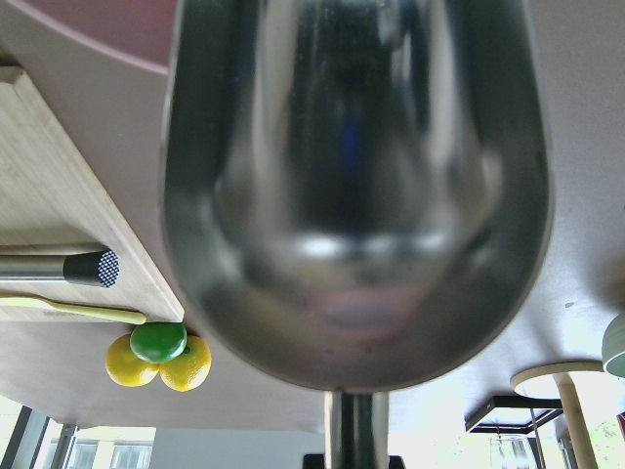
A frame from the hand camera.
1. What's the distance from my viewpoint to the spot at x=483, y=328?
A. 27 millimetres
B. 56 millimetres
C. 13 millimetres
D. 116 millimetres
D
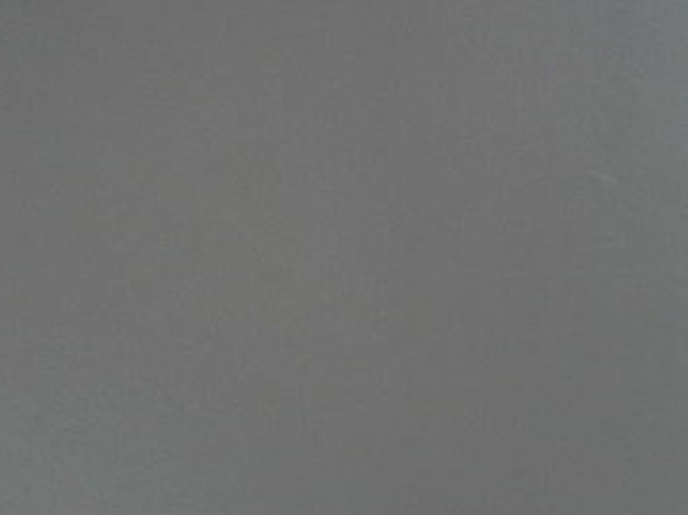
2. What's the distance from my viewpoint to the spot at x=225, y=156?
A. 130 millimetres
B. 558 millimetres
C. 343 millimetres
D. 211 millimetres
C
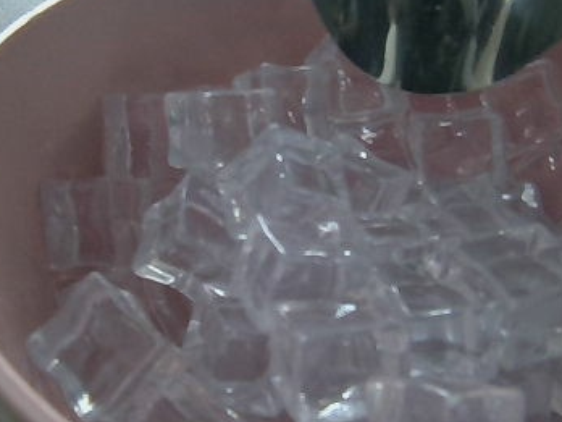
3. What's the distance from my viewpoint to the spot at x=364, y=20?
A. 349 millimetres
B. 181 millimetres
B
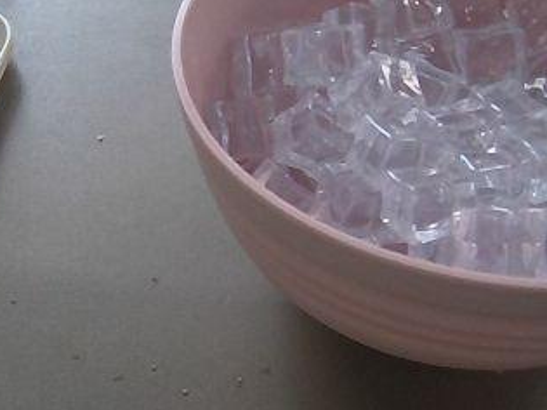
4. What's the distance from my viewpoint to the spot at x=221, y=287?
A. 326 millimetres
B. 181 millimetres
A
